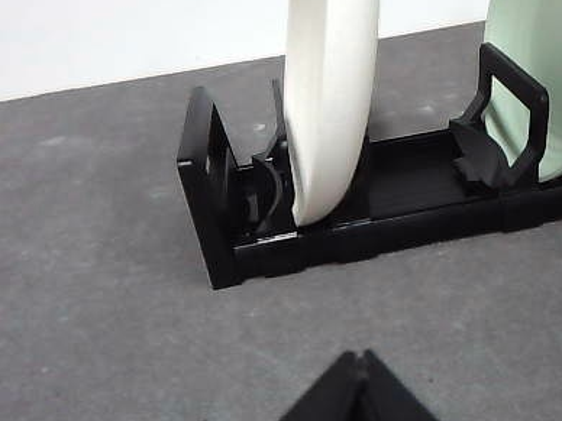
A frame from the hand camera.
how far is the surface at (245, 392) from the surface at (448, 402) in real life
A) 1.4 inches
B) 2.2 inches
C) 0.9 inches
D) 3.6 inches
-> D) 3.6 inches
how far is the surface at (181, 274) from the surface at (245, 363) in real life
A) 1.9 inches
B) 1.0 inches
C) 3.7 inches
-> C) 3.7 inches
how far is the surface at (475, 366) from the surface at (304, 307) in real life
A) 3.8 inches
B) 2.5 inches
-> A) 3.8 inches
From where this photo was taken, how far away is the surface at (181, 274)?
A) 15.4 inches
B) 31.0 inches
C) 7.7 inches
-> A) 15.4 inches
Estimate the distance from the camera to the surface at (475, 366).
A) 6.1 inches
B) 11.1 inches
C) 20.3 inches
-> B) 11.1 inches
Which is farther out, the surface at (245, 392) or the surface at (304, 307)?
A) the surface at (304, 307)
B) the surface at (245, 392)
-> A) the surface at (304, 307)
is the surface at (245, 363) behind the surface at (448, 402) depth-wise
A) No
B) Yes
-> B) Yes
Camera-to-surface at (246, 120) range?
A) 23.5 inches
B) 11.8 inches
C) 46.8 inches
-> A) 23.5 inches
